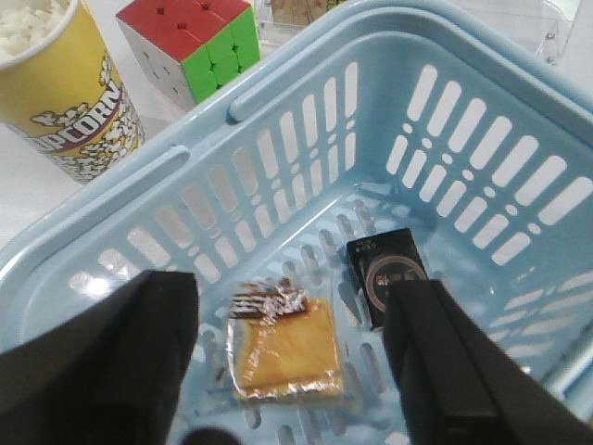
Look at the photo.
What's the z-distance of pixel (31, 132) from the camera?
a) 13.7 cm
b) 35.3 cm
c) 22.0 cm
b) 35.3 cm
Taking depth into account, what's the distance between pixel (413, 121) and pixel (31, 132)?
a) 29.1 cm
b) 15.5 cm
a) 29.1 cm
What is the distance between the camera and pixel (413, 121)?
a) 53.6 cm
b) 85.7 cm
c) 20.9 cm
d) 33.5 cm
d) 33.5 cm
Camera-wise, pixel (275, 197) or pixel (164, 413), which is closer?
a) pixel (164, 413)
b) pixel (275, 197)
a) pixel (164, 413)
